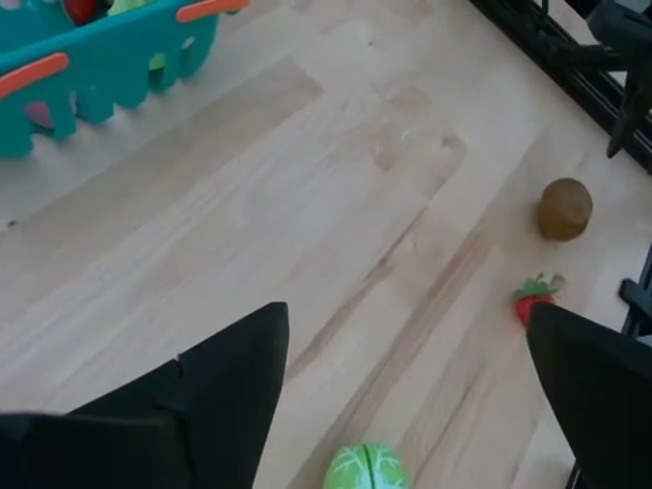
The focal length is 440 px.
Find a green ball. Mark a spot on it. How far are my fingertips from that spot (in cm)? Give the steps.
Where the fingertips would meet: pixel (412, 325), depth ≈ 11.0 cm
Green ball: pixel (366, 467), depth ≈ 25.9 cm
Forward = object depth - fingertip depth = 25.9 - 11.0 = 14.9 cm
Right of the fingertips ≈ -1.3 cm
Down from the fingertips ≈ 11.1 cm
Distance = sqrt(forward^2 + right^2 + down^2) = sqrt(14.9^2 + (-1.3)^2 + 11.1^2) = 18.6 cm
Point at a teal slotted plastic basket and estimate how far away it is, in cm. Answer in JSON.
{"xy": [16, 60], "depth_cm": 20.6}
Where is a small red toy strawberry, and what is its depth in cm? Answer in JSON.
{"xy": [535, 292], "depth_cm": 39.2}
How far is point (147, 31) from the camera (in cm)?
25.3
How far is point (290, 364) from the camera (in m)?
0.30
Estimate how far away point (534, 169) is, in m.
0.48
